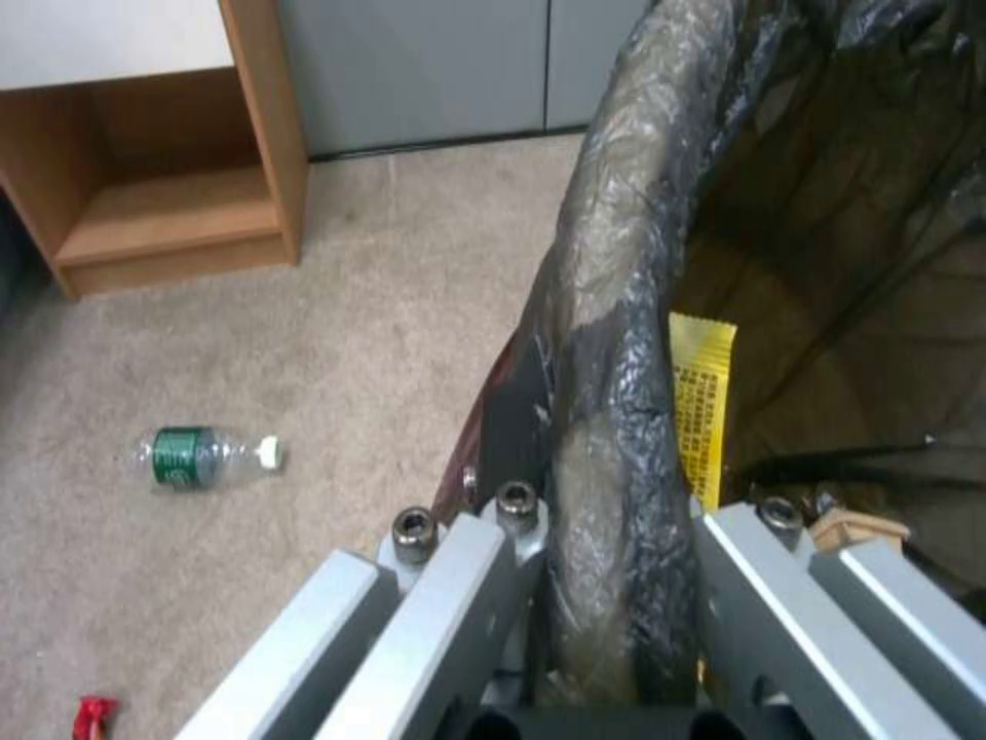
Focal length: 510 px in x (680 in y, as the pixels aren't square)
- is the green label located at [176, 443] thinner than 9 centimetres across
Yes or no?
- yes
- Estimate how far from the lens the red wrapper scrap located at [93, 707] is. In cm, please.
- 48.3 centimetres
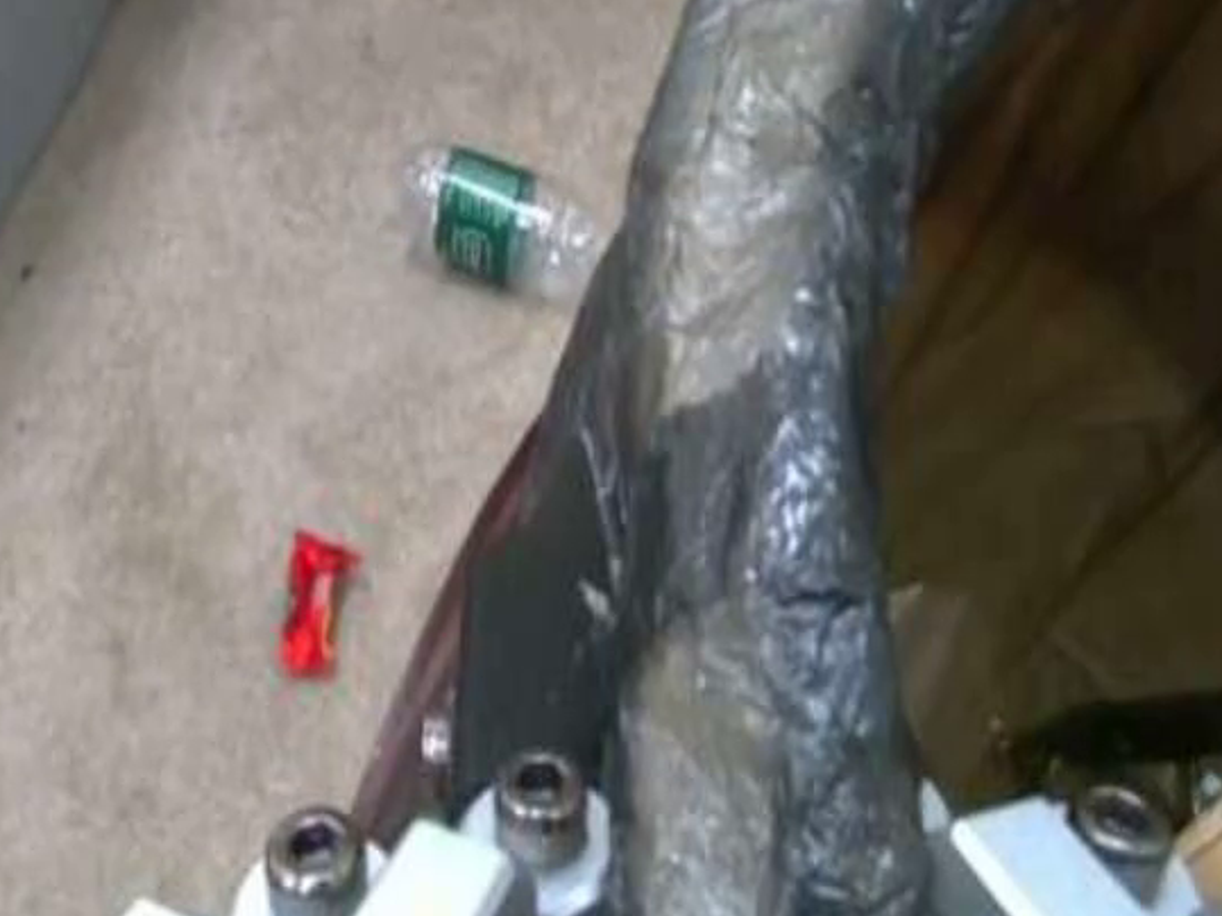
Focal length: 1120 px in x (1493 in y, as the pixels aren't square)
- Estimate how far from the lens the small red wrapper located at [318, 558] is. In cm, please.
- 60.6 centimetres
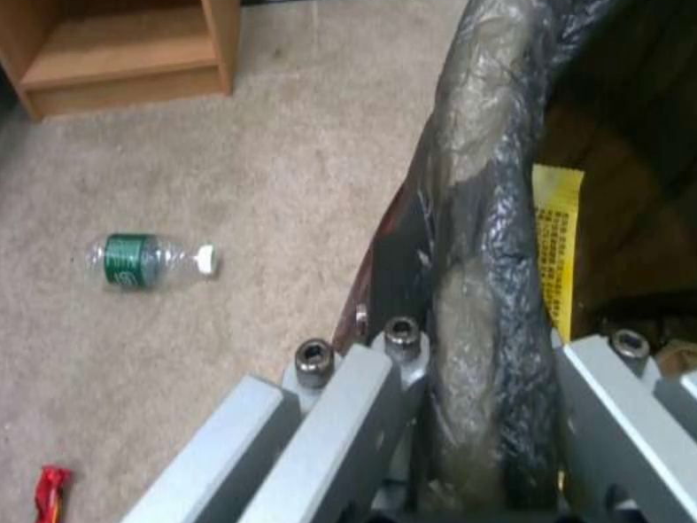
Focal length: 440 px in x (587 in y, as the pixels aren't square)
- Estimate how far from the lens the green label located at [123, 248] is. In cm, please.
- 60.0 centimetres
